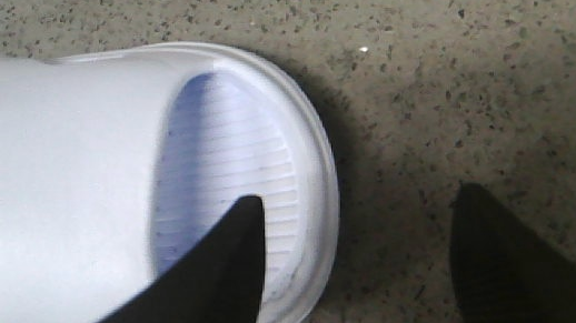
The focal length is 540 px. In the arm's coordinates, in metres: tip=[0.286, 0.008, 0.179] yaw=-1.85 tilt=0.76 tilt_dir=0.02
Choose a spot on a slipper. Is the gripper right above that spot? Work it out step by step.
Slipper: at (129, 148)
Where the gripper would land: (415, 245)
Error right in the image ≈ -0.073 m
Error up in the image ≈ 0.029 m
Image right, in the arm's axes = (cos(yaw), sin(yaw)) = (cos(-1.85), sin(-1.85)) = (-0.276, -0.961)
Image up, in the arm's axes = (-sin(yaw), cos(yaw)) = (0.961, -0.276)
Move = error right * image right + error up * image up = -0.073 * (-0.276, -0.961) + 0.029 * (0.961, -0.276) = (0.048, 0.062) m
Goal = tip + move = (0.286, 0.008) + (0.048, 0.062) = (0.334, 0.070) m
Distance to move = sqrt(0.048^2 + 0.062^2) = 0.078 m
Lined up (within 0.02 m)? 0.078 >= 0.02, so no
